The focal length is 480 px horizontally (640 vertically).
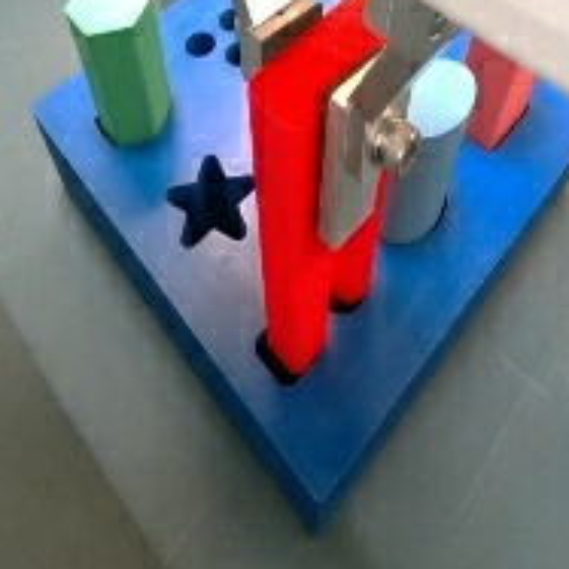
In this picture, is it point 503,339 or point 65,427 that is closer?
point 65,427

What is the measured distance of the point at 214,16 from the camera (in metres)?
0.300

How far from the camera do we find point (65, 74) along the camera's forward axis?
0.355 meters

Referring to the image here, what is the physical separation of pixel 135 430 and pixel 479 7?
21.6cm

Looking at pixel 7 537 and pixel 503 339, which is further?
pixel 503 339

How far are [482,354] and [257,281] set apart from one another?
0.127 m

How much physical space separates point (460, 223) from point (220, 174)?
122 mm

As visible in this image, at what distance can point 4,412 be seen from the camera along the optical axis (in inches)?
8.43

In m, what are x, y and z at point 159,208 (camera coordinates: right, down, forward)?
(-0.062, -0.028, 0.235)

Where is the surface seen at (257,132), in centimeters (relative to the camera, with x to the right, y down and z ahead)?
(-0.7, -3.0, 12.7)

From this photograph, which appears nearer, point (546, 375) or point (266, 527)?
point (266, 527)

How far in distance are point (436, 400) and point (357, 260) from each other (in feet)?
0.297

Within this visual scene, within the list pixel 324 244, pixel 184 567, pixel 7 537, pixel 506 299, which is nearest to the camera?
pixel 324 244

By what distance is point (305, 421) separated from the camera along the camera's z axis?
18.9 cm

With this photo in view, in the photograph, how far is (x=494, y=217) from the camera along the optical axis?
0.755 feet

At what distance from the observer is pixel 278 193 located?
0.435 feet

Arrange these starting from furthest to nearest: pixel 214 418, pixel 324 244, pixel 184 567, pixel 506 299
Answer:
pixel 506 299 → pixel 214 418 → pixel 184 567 → pixel 324 244

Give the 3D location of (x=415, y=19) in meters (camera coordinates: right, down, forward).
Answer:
(0.026, -0.040, 0.095)

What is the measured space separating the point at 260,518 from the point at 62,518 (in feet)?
0.279

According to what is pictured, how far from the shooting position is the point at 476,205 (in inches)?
9.18

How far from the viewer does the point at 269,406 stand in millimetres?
191

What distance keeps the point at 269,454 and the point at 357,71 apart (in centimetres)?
12.7

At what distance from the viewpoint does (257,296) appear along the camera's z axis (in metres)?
0.213
